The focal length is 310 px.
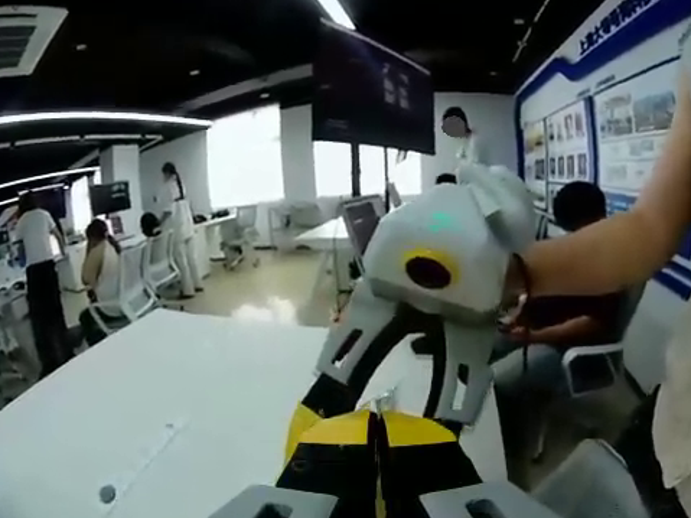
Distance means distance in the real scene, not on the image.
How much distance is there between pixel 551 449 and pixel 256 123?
230.55 inches

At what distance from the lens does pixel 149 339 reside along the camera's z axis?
2.704 ft

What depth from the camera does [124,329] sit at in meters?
0.89

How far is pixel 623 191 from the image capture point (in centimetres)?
132.7

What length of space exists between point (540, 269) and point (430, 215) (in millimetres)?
165

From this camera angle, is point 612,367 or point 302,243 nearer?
point 612,367

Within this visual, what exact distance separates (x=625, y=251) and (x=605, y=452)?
0.706 ft

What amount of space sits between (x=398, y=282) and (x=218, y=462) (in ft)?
1.56

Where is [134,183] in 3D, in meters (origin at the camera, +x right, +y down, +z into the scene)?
(-4.592, -1.629, 5.314)

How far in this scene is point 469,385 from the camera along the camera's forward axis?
150 mm

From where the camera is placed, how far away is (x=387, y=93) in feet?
2.79

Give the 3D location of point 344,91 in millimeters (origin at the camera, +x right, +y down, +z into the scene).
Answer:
(-13, -447, 730)

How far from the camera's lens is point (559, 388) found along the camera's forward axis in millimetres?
823

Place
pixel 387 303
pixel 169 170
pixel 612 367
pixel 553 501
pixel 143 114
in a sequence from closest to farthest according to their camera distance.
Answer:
pixel 387 303, pixel 553 501, pixel 612 367, pixel 169 170, pixel 143 114

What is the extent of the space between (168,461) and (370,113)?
962mm

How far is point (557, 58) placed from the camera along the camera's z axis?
1.97 meters

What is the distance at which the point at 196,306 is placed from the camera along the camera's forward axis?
3.18m

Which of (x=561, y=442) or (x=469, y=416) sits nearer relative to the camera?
(x=469, y=416)

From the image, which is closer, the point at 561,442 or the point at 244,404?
the point at 244,404

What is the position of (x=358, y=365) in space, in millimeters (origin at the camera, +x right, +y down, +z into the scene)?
(7, 61, 166)

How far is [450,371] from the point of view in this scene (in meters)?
0.16

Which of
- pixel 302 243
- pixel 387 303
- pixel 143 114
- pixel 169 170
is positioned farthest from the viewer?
pixel 143 114

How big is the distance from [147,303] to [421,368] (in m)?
2.33
